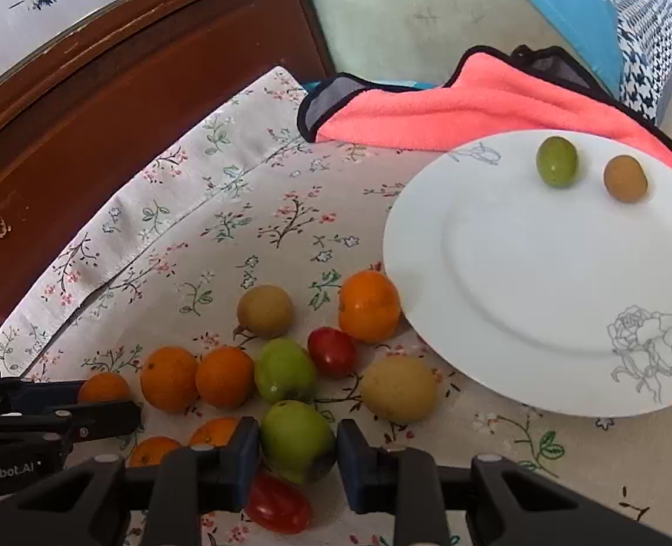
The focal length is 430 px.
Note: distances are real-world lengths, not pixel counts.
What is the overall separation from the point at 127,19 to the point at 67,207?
0.540 ft

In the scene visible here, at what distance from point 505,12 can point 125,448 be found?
1.363ft

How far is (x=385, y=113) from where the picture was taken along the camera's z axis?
0.311 meters

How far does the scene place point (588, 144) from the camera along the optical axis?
24.8 centimetres

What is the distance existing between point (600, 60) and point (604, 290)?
0.731 ft

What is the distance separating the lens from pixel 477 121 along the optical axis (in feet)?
0.945

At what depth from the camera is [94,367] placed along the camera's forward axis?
246mm

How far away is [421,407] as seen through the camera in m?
0.162

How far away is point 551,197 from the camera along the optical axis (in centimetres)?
23.7

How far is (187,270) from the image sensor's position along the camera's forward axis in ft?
0.926

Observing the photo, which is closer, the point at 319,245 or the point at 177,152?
the point at 319,245

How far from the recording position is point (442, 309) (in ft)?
0.638

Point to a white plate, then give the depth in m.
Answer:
(565,313), 0.183 m

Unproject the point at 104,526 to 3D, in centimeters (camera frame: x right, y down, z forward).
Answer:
(-4.0, 4.4, 5.9)

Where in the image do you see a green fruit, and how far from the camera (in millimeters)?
(298,438), 128 millimeters

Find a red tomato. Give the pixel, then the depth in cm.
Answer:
[281,504], 14.6 cm

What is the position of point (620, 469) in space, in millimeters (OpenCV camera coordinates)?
(114, 71, 131)

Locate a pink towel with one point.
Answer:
(448, 107)

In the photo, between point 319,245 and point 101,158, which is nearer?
point 319,245

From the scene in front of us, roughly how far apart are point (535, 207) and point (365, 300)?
125mm

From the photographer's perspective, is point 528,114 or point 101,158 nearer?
point 528,114
